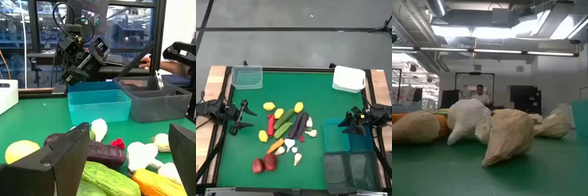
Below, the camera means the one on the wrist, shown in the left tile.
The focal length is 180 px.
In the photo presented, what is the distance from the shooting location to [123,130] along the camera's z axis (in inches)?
20.51

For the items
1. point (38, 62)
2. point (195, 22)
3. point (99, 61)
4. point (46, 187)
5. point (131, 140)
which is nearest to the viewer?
point (46, 187)

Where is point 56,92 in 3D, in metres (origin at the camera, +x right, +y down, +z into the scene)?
(-0.187, -0.026, 0.822)

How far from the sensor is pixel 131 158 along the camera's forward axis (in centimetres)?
34.1

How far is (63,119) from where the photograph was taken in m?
0.59

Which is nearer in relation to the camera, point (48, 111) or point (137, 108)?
point (137, 108)

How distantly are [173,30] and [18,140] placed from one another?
3.63 metres

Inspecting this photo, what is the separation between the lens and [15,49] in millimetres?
3438

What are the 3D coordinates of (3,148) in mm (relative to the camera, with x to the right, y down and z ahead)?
(-225, 122, 441)

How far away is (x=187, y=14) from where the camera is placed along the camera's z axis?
3.29 m

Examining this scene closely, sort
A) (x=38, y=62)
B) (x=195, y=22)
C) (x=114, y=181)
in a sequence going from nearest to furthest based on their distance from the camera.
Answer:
(x=114, y=181) → (x=38, y=62) → (x=195, y=22)

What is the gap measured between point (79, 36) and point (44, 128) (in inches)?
12.70

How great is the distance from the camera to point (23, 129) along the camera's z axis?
1.758 ft

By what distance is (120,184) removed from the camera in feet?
0.91

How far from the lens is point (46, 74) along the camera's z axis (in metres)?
1.30

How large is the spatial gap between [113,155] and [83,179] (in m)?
0.07

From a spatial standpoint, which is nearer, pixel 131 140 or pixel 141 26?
pixel 131 140

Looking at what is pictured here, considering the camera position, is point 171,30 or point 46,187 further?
point 171,30

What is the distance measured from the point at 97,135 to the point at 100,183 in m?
0.17

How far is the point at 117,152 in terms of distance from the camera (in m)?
0.35

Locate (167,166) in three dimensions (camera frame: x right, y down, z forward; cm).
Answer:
(12.9, 12.8, 31.5)

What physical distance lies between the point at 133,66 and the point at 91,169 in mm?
592

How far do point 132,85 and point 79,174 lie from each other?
734 mm
